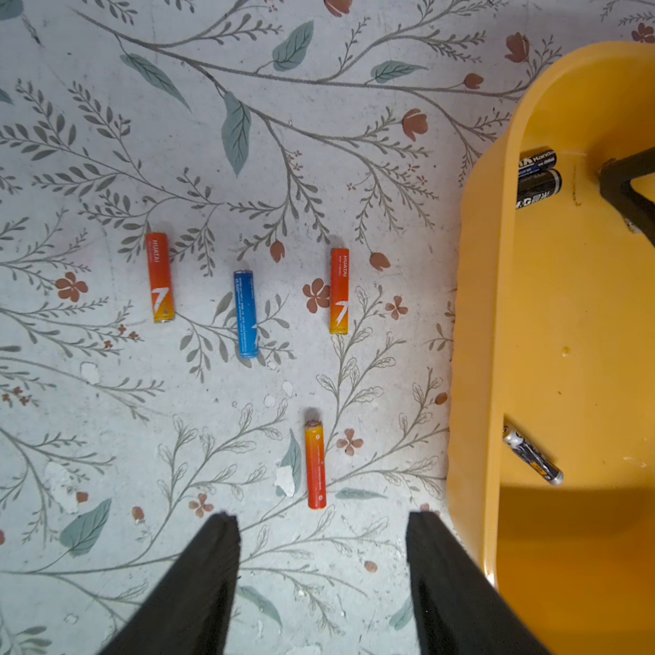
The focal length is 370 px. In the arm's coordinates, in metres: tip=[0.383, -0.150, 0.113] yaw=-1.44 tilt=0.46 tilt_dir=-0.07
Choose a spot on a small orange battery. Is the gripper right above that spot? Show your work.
Small orange battery: pixel (315, 433)
Going straight down, the gripper lands at: (315, 420)
Error right in the image ≈ 0.000 m
Error up in the image ≈ -0.006 m
Image right, in the arm's axes = (cos(yaw), sin(yaw)) = (cos(-1.44), sin(-1.44)) = (0.130, -0.991)
Image up, in the arm's axes = (-sin(yaw), cos(yaw)) = (0.991, 0.130)
Move = error right × image right + error up × image up = 0.000 × (0.130, -0.991) + (-0.006) × (0.991, 0.130) = (-0.006, -0.001) m
Target = tip + move = (0.383, -0.150) + (-0.006, -0.001) = (0.377, -0.151) m
Distance to move = √((-0.006)² + (-0.001)²) = 0.006 m
Lined up (within 0.02 m)? 0.006 < 0.02, so yes
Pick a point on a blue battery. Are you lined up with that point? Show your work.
Blue battery: pixel (243, 276)
Going straight down, the gripper lands at: (315, 420)
Error right in the image ≈ -0.037 m
Error up in the image ≈ 0.072 m
Image right, in the arm's axes = (cos(yaw), sin(yaw)) = (cos(-1.44), sin(-1.44)) = (0.130, -0.991)
Image up, in the arm's axes = (-sin(yaw), cos(yaw)) = (0.991, 0.130)
Move = error right × image right + error up × image up = -0.037 × (0.130, -0.991) + 0.072 × (0.991, 0.130) = (0.067, 0.046) m
Target = tip + move = (0.383, -0.150) + (0.067, 0.046) = (0.450, -0.104) m
Distance to move = √(0.067² + 0.046²) = 0.081 m
Lined up (within 0.02 m)? 0.081 ≥ 0.02, so no
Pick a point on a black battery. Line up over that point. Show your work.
Black battery: pixel (537, 185)
Going straight down, the gripper lands at: (315, 420)
Error right in the image ≈ 0.124 m
Error up in the image ≈ 0.120 m
Image right, in the arm's axes = (cos(yaw), sin(yaw)) = (cos(-1.44), sin(-1.44)) = (0.130, -0.991)
Image up, in the arm's axes = (-sin(yaw), cos(yaw)) = (0.991, 0.130)
Move = error right × image right + error up × image up = 0.124 × (0.130, -0.991) + 0.120 × (0.991, 0.130) = (0.135, -0.107) m
Target = tip + move = (0.383, -0.150) + (0.135, -0.107) = (0.518, -0.257) m
Distance to move = √(0.135² + (-0.107)²) = 0.172 m
Lined up before moving (within 0.02 m)? 0.172 ≥ 0.02, so no
